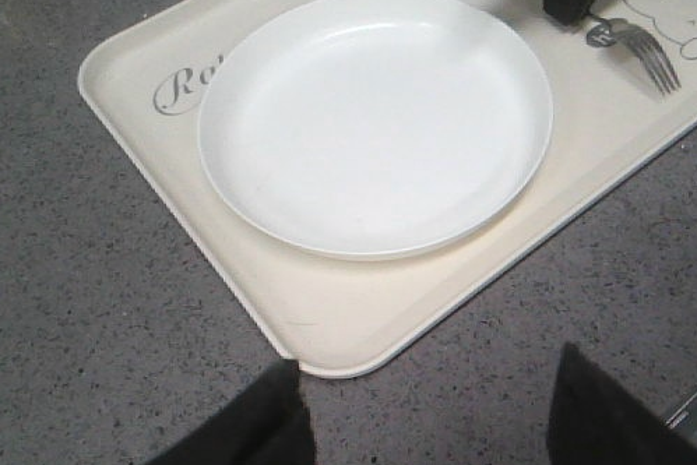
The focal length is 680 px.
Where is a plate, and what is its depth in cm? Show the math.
Position in the image: (372, 124)
Endpoints: (199, 124), (551, 124)
Apparent span = 551 − 199 = 352 px
True span ≈ 18.3 cm
Depth = focal length × true span ÷ apparent span = 680 × 18.3 ÷ 352 = 35.4 cm
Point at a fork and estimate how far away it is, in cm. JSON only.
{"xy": [611, 31], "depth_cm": 40.0}
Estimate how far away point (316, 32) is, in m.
0.404
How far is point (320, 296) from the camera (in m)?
0.320
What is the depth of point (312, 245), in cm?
32.6
